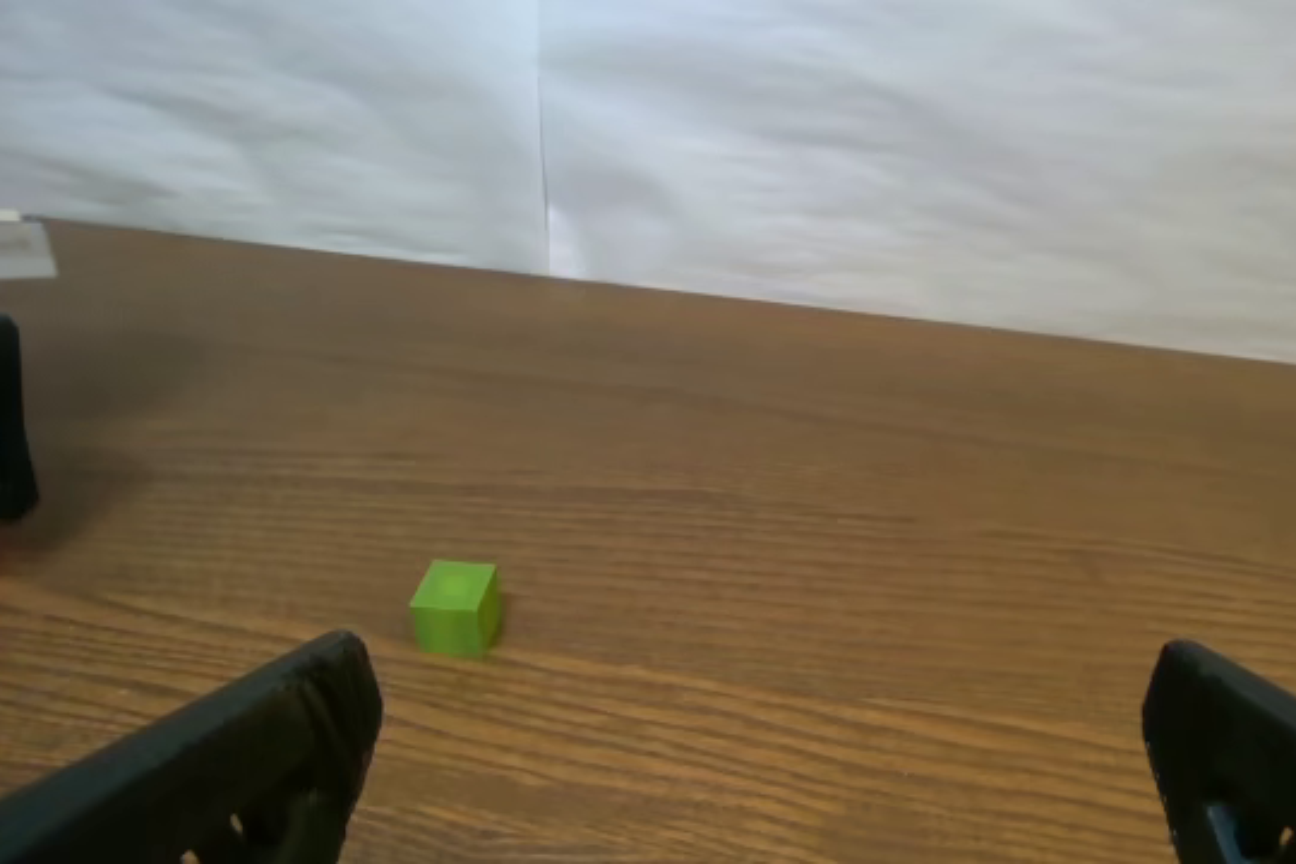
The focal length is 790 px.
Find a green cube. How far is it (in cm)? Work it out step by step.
Position in the image: (454, 603)
Edges: (452, 653), (460, 562)
Apparent size = sqrt((460 - 452)**2 + (653 - 562)**2) = 91 px
Real size ~ 3.6 cm
Depth = focal length * real size / apparent size = 790 * 3.6 / 91 = 31.3 cm
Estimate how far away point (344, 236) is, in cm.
64.7
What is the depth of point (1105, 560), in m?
0.397
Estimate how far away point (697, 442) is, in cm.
45.8
